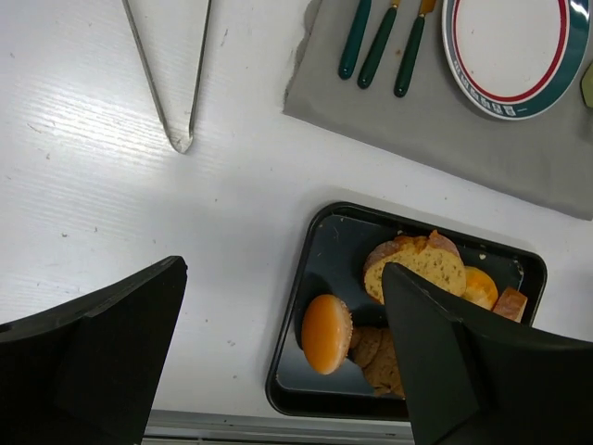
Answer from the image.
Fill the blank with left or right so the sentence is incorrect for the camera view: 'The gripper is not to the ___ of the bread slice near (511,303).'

Left.

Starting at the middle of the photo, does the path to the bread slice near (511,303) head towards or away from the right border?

Towards.

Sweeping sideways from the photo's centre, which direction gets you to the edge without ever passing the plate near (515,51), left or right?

Left.

